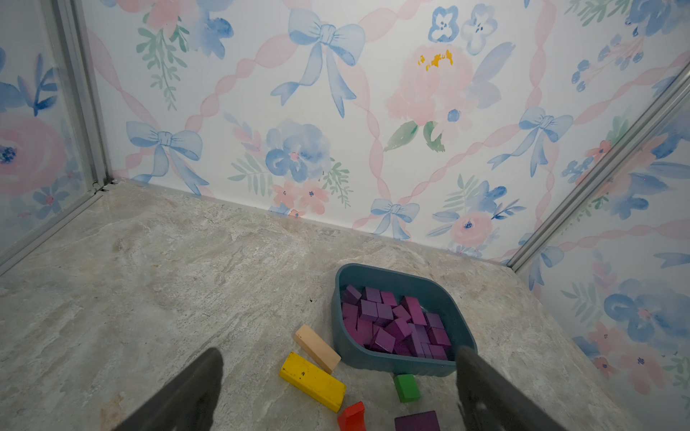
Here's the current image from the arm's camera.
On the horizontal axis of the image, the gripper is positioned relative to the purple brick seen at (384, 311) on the left.
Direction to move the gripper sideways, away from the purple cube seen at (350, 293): left.
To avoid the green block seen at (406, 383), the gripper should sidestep left.
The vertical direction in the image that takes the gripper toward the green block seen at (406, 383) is down.
